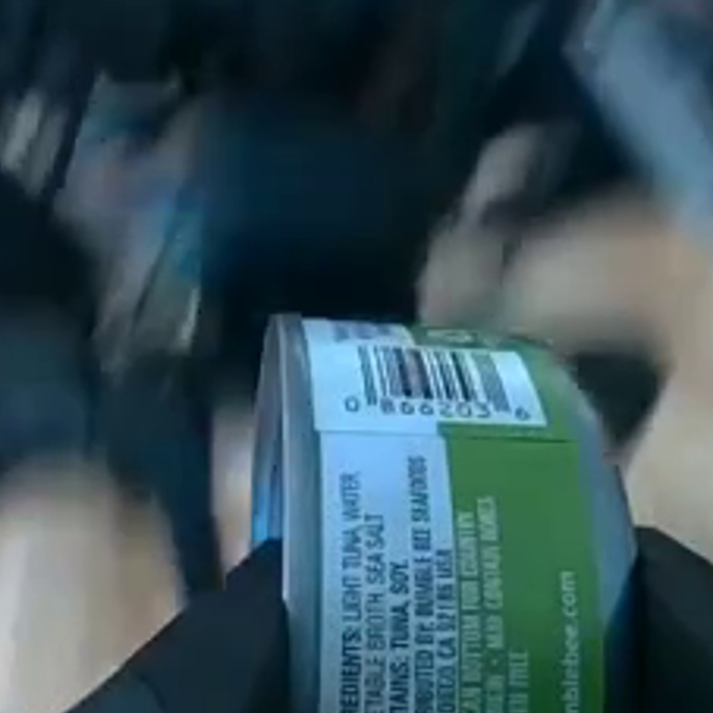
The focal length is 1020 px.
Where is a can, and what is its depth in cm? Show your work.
Position in the image: (438, 485)
Endpoints: (294, 643), (630, 639)
Apparent size = sqrt((630 - 294)**2 + (643 - 639)**2) = 336 px
Physical size ~ 2.9 cm
Depth = focal length * physical size / apparent size = 1020 * 2.9 / 336 = 8.8 cm
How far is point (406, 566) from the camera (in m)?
0.09
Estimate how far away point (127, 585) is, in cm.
45.8
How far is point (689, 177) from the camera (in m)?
0.56
